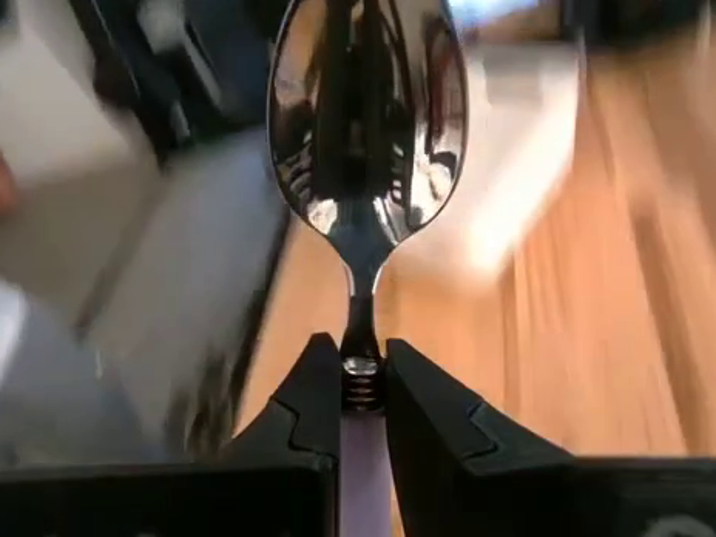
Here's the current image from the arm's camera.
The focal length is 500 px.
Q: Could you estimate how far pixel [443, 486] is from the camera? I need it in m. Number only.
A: 0.064
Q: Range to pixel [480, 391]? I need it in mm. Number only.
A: 365
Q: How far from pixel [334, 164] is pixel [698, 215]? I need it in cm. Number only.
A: 39.2
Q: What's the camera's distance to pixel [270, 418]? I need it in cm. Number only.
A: 6.7
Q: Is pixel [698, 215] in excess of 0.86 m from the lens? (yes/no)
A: No
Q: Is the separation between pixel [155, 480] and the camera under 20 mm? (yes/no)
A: No
